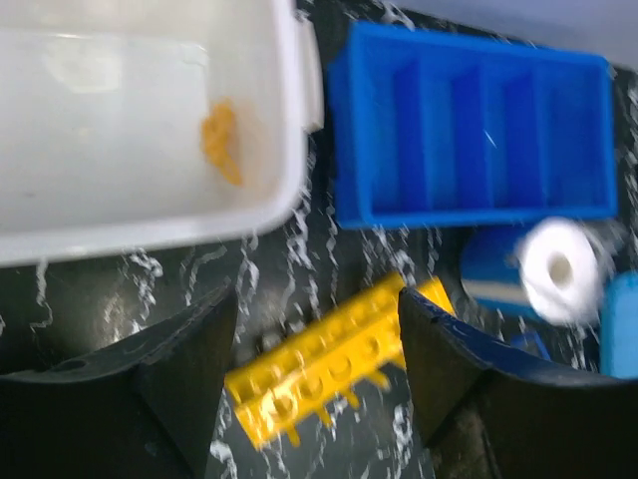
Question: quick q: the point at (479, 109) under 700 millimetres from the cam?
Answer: Yes.

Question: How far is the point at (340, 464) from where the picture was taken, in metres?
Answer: About 0.451 metres from the camera.

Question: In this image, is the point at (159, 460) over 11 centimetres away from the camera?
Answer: No.

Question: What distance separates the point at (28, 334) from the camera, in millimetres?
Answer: About 357 millimetres from the camera.

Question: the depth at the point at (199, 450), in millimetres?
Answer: Its depth is about 104 millimetres.

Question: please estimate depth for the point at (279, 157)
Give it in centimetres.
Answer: The depth is 25.8 centimetres.

